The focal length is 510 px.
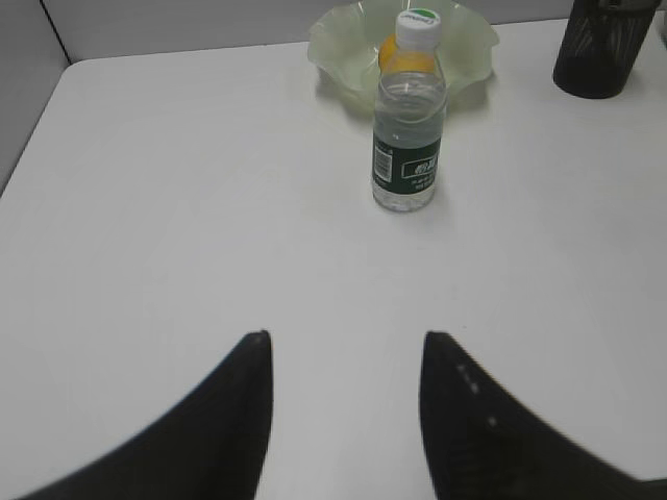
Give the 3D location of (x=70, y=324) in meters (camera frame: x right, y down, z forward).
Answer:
(-0.207, 0.073, 0.406)

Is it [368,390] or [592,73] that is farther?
[592,73]

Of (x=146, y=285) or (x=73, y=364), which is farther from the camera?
(x=146, y=285)

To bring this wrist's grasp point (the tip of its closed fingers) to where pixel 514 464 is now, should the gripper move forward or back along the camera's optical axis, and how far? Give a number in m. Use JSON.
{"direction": "back", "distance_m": 0.051}

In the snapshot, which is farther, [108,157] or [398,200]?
[108,157]

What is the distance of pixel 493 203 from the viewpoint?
47.4cm

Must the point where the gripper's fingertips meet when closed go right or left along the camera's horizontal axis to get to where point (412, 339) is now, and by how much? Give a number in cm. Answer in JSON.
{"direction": "right", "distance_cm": 5.6}

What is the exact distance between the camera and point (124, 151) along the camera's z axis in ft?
1.79

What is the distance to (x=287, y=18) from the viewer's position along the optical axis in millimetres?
662

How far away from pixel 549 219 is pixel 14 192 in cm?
51.1

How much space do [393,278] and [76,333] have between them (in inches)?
9.93

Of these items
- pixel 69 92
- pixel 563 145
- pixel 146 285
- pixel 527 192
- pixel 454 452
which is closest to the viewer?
pixel 454 452

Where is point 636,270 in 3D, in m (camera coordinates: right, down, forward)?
(0.245, 0.031, 0.419)

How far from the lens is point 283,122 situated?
0.57 meters

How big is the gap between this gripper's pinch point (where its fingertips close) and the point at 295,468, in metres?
0.24

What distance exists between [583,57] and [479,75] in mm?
120

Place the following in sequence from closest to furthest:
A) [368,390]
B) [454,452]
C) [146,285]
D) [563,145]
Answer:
[454,452], [368,390], [146,285], [563,145]

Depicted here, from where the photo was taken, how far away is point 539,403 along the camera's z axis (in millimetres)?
350

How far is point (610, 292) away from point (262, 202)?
0.31 meters

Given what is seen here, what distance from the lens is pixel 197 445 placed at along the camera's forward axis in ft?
0.24

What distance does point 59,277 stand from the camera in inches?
17.23

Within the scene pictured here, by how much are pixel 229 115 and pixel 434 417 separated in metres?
0.53

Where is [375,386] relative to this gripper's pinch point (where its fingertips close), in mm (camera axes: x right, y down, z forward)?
(27, 74, 242)

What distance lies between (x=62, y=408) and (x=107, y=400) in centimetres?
3.1

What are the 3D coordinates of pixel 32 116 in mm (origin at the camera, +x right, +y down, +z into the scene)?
(-338, -130, 582)

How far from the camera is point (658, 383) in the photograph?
355 mm

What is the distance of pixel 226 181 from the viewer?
0.51 meters
